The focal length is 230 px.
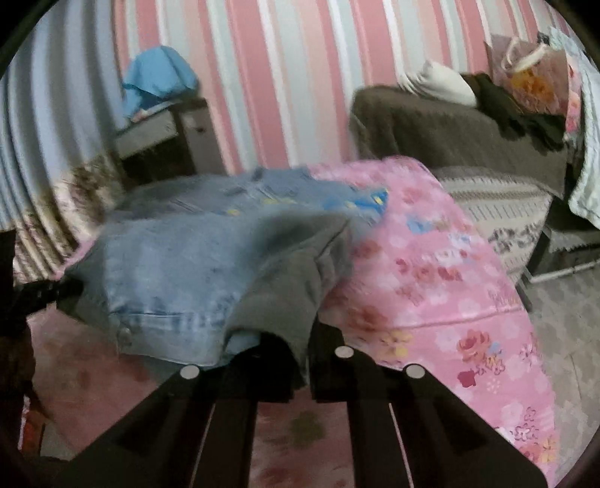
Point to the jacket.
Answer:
(210, 263)

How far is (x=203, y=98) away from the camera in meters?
0.84

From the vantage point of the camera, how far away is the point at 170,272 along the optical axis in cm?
17.5

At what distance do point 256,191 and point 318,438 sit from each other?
1.312 ft

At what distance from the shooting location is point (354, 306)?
0.672ft

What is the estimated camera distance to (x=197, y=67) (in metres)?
0.75

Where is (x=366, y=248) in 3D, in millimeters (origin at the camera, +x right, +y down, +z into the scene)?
(77, 2, 263)

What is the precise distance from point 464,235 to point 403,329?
17.2cm

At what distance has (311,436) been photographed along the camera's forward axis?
120mm

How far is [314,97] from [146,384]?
3.427ft

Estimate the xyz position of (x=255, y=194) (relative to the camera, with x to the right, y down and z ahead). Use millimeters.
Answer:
(-83, -96, 414)

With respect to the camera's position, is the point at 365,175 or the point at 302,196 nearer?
the point at 302,196

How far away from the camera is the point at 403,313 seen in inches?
7.34

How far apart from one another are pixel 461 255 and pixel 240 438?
28.1cm

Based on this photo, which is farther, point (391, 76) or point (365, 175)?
point (391, 76)

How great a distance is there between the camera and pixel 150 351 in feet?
0.55

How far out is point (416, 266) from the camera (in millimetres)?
229

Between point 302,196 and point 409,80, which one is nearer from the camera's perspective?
point 302,196
